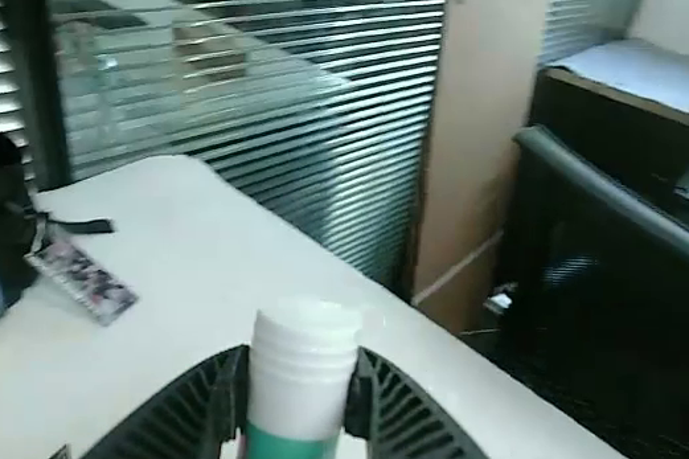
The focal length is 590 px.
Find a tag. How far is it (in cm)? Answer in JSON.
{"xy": [56, 258], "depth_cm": 56.4}
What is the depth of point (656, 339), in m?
0.608
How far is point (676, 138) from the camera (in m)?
1.356
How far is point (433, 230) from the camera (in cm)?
123.8
